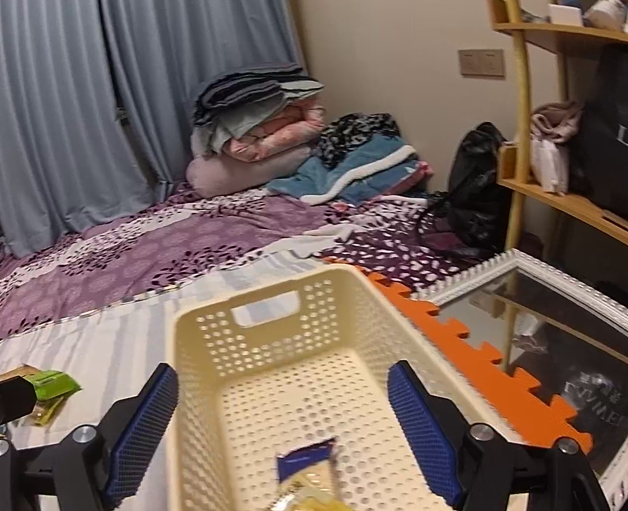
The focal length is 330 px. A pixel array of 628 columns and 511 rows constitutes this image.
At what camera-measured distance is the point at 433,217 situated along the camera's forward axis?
90.1cm

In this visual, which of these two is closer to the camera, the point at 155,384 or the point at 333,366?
the point at 155,384

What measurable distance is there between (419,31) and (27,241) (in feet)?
6.303

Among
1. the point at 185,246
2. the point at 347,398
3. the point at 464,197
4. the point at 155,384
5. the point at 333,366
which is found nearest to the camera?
the point at 155,384

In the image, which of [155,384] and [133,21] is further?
[133,21]

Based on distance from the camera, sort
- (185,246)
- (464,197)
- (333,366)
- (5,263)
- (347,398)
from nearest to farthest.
(347,398), (333,366), (464,197), (185,246), (5,263)

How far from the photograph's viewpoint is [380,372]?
0.305 metres

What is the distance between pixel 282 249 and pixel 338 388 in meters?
0.577

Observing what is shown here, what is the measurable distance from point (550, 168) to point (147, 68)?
1621 millimetres

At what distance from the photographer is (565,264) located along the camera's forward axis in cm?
71.9

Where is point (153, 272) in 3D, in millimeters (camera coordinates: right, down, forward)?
(-449, 43, 851)

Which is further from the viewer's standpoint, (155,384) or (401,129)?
(401,129)

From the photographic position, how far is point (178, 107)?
57.39 inches

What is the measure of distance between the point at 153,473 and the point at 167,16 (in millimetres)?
1843

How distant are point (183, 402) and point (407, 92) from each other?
1241 mm

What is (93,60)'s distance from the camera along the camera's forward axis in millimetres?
1066

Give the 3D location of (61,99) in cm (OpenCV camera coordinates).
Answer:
(-115.4, -77.1, 108.5)

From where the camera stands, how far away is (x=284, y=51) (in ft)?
5.068

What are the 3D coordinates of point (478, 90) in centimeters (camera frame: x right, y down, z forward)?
(51.2, -50.7, 83.2)

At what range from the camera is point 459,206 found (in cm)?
78.7

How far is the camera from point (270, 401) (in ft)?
1.043

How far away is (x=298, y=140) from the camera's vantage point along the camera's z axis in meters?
1.350

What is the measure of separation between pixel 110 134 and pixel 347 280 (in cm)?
144.5
